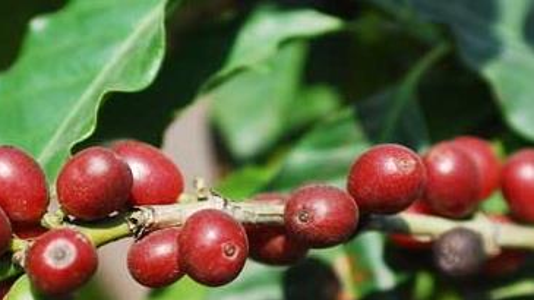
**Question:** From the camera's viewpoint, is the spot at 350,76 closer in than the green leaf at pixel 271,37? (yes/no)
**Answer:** No

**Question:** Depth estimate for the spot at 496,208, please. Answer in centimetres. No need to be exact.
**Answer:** Roughly 49 cm

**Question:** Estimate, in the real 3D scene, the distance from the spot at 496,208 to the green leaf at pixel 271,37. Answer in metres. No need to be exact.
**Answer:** Roughly 0.06 m

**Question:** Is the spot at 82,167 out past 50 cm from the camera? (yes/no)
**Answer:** No

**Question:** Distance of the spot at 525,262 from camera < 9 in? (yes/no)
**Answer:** No

